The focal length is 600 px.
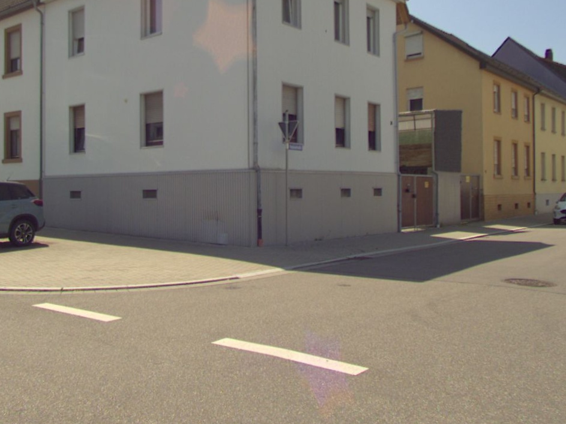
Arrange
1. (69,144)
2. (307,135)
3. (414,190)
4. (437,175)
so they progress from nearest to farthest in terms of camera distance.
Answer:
(307,135), (69,144), (414,190), (437,175)

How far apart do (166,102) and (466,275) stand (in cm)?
873

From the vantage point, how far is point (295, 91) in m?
16.1

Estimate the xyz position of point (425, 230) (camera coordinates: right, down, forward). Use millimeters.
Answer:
(5173, 640, 23214)

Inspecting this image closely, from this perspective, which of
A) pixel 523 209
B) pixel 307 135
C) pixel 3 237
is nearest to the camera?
pixel 3 237

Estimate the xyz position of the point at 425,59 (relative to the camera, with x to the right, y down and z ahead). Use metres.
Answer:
(6.79, -7.19, 29.77)

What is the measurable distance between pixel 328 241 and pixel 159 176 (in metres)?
5.03

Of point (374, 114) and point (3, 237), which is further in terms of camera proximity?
point (374, 114)

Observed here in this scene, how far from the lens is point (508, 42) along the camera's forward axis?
4800 cm

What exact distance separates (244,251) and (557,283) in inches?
250

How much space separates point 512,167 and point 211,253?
22556 mm

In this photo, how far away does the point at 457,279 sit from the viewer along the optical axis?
10.7 m

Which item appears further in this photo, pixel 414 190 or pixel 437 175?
pixel 437 175

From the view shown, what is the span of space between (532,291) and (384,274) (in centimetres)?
256

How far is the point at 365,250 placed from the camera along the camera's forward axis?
15249mm

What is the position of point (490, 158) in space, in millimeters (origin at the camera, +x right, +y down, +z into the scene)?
(9391, -2441, 28885)

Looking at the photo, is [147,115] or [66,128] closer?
[147,115]

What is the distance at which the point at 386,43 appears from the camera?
66.1 feet

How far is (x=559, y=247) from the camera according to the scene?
1707 cm

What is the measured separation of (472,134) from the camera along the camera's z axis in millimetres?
28429

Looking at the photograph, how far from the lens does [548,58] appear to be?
54.5 metres

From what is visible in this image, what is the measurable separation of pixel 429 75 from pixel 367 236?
44.8ft

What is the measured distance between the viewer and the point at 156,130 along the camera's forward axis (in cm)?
1758
